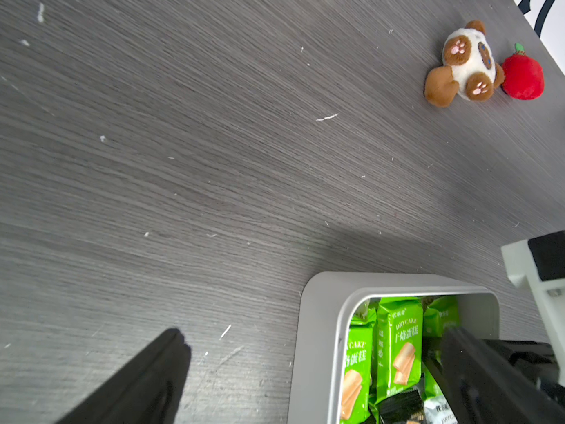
- object width the red plush apple: 69 mm
- viewer distance to the plush toy: 299 mm
- distance between the red plush apple at x=521, y=76 and the plush toy at x=464, y=66: 143 mm
